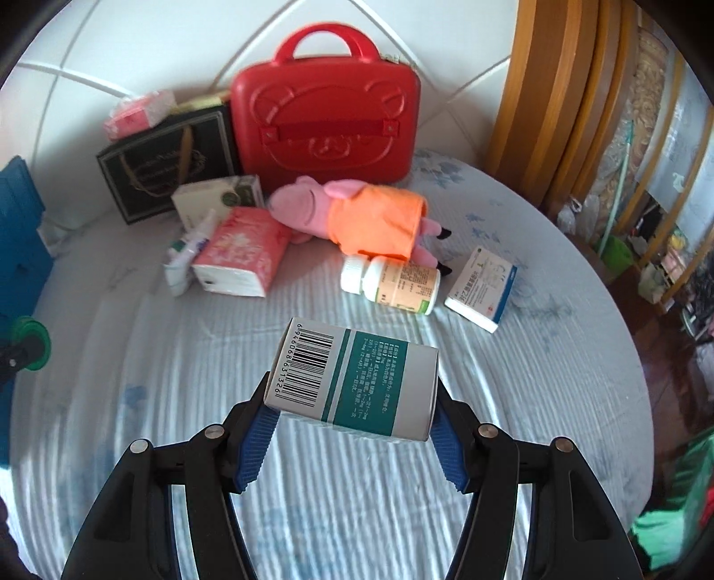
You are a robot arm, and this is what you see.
What's the depth to the tan label at pixel (393, 284) (centimetres)? Reply in plain English.

Estimated at 27.9 centimeters.

How far away does pixel (158, 346) sit from the point where this was shot (centimetres)? Reply in plain English.

It's roughly 27.1 centimeters from the lens.

Which sits closer to the camera, pixel (557, 225) or pixel (328, 203), in this frame? Reply in plain English.

Going with pixel (328, 203).

Which is nearest the camera out of pixel (387, 408) and pixel (195, 105)? Reply in plain English.

Pixel (387, 408) is nearer.

Please tell me the depth of pixel (520, 254) as seen from the camera. Report lengths in centimetres. Reply in plain English.

Approximately 38.2 centimeters.

Please determine how far apart the tan label at pixel (393, 284) and pixel (292, 130) are. Report lengths in centimetres. Reply in plain English.

approx 27.8 centimeters

How far is pixel (292, 130) from where the picture was taken (centimetres)? Reply in plain English.

The depth is 34.1 centimeters.

